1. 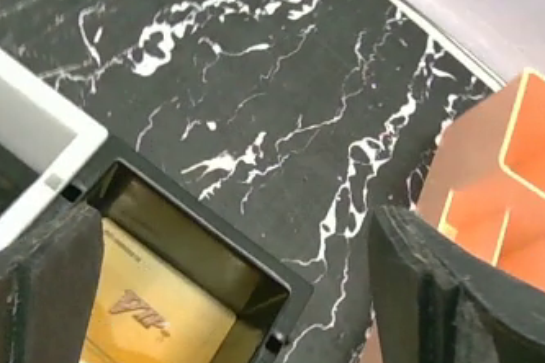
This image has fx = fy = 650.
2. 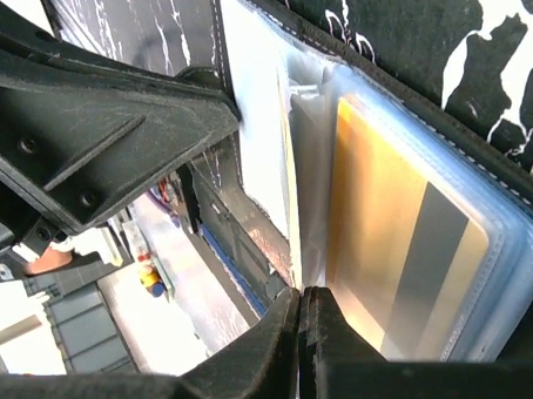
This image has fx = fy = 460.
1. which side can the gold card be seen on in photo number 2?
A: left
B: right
B: right
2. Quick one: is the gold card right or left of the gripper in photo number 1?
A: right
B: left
B: left
